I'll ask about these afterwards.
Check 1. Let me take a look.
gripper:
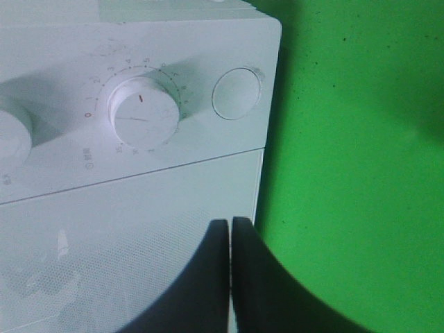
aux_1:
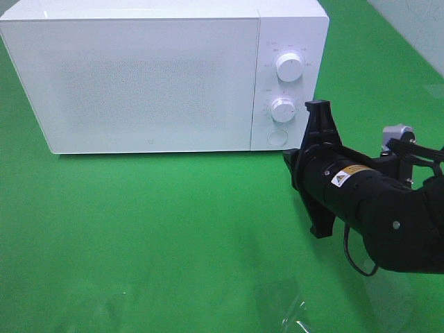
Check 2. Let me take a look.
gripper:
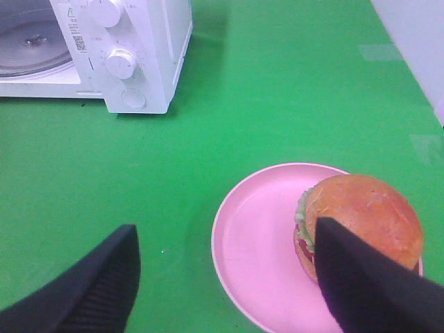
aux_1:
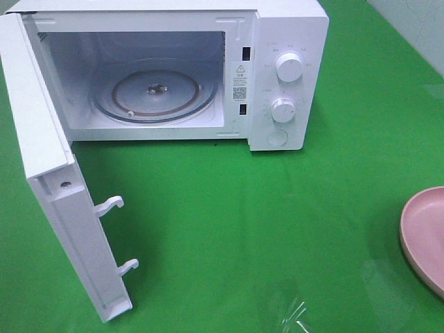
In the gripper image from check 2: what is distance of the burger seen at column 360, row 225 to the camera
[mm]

308

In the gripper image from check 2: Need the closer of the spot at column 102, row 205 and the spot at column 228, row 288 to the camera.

spot at column 228, row 288

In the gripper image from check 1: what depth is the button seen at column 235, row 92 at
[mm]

215

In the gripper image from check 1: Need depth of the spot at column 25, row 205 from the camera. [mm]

201

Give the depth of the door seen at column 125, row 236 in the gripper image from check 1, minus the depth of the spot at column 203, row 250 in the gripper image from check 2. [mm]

-154

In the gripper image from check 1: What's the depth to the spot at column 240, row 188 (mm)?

262

